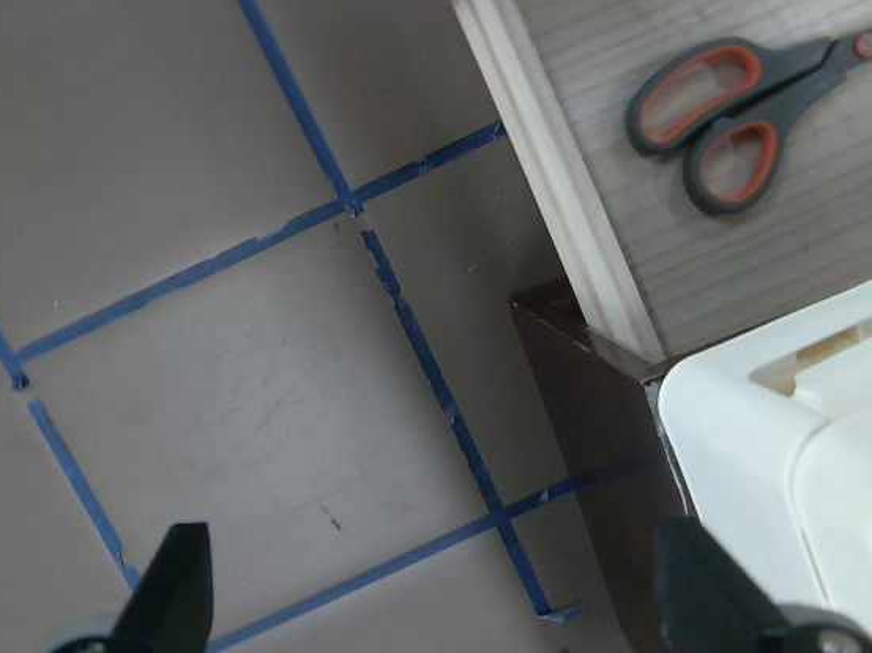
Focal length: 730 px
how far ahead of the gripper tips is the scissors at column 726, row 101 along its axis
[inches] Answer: The scissors at column 726, row 101: 7.8 in.
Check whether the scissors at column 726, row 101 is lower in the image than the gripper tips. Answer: No.
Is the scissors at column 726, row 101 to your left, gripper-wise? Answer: No
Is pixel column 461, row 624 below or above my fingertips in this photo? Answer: In the photo, pixel column 461, row 624 is below the fingertips.
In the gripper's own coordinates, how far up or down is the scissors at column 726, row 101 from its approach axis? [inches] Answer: It's 4.6 in up.
